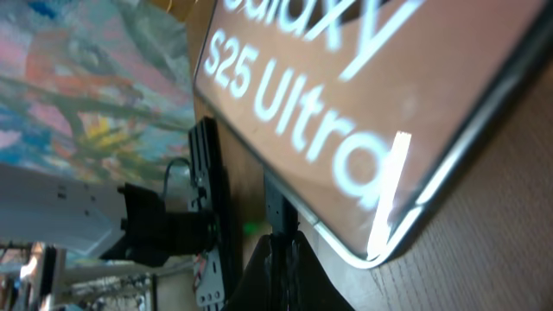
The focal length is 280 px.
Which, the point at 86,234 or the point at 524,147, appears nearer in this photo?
the point at 524,147

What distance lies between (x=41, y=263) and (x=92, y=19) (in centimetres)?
109.7

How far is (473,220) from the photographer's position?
0.713 feet

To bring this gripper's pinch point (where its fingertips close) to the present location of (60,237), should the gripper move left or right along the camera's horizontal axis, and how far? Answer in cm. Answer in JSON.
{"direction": "left", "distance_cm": 21.5}

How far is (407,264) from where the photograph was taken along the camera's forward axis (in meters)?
0.245

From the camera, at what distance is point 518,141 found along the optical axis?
0.206 metres

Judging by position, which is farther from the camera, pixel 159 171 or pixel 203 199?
pixel 159 171

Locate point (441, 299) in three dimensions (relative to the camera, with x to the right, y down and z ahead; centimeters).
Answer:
(13.4, 11.7, 22.3)

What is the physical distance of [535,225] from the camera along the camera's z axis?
192 mm

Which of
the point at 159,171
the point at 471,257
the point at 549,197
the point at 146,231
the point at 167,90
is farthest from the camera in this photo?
the point at 159,171

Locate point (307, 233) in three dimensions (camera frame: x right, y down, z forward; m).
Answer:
(0.039, 0.093, 0.327)

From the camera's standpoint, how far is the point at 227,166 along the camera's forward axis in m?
0.462

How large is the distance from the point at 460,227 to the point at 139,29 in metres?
0.798

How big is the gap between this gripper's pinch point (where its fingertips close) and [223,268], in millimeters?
324

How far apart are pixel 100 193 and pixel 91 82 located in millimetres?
687

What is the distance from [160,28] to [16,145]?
2.514 ft

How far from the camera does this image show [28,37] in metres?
0.675

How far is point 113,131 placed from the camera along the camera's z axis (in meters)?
1.069

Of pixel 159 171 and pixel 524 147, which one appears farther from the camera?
pixel 159 171

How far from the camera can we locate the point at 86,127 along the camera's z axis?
3.329 feet

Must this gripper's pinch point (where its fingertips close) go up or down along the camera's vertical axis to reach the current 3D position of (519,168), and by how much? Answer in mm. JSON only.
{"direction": "up", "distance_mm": 25}

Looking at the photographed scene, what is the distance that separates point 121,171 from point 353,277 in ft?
4.414

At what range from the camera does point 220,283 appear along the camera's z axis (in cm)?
37.8

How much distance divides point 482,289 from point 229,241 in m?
0.304

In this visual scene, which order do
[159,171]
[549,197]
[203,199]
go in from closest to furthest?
[549,197] → [203,199] → [159,171]

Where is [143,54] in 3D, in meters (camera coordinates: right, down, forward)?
(-0.369, -0.282, 0.790)

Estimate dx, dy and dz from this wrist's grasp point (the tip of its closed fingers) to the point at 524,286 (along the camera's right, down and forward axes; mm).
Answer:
(172, 56, 96)
